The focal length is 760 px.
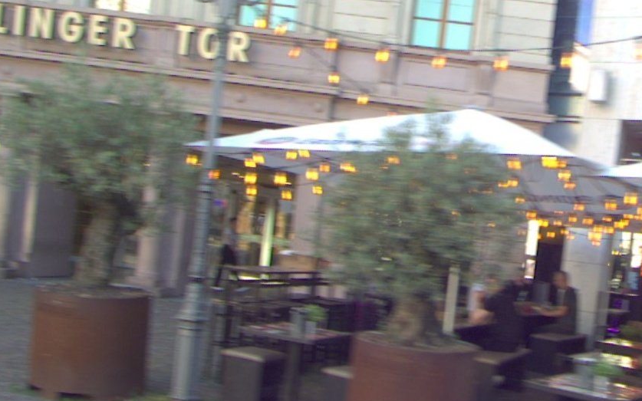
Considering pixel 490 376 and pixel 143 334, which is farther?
pixel 490 376

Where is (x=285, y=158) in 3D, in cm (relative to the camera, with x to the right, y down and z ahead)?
(-32, -41, 815)

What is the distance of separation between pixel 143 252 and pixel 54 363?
8.07 metres

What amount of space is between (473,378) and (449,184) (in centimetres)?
160

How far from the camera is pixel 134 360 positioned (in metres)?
6.98

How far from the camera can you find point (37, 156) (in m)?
6.80

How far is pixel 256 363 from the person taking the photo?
6.62 meters

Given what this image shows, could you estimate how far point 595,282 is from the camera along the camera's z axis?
43.0ft

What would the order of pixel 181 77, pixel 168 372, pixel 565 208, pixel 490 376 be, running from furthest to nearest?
pixel 181 77, pixel 565 208, pixel 168 372, pixel 490 376

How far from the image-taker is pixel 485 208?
5.01 m

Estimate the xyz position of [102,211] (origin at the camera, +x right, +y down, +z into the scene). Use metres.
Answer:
(-1.83, 0.11, 7.07)

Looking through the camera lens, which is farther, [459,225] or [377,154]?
[377,154]

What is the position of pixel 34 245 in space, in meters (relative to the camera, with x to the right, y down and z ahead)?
(-5.39, 0.91, 16.01)

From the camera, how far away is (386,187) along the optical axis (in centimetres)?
508

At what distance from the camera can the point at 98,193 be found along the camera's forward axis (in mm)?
6933

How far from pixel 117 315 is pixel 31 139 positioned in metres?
1.50

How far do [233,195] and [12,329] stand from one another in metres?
12.2

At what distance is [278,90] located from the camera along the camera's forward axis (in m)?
14.3

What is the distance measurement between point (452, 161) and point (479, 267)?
2.54 ft

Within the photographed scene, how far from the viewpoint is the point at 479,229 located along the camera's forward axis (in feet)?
16.1

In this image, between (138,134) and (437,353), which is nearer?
(437,353)

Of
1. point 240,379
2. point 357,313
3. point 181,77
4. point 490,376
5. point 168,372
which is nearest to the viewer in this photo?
point 240,379

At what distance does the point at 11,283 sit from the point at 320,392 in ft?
28.4
